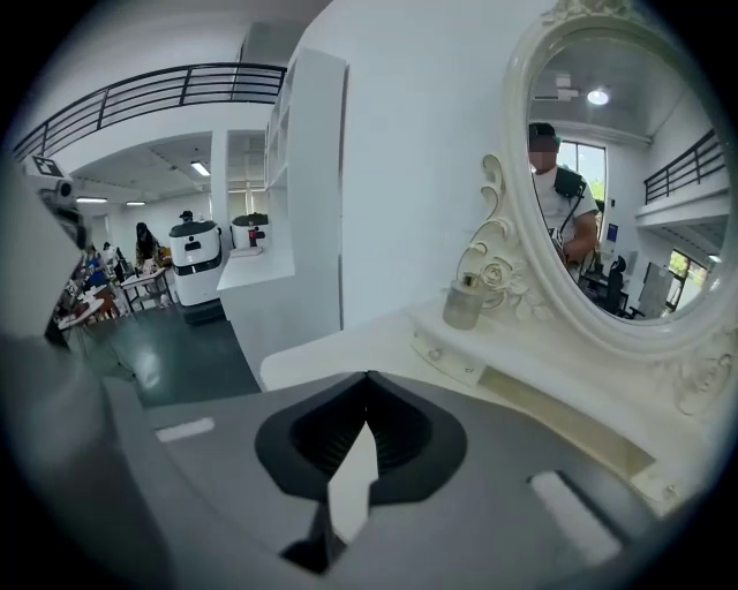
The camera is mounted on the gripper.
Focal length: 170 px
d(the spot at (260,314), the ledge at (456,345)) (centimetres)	89.7
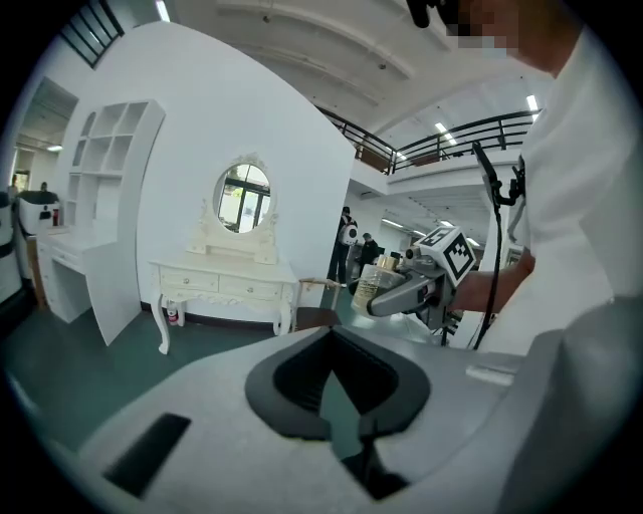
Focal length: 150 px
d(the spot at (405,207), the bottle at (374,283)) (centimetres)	519.6
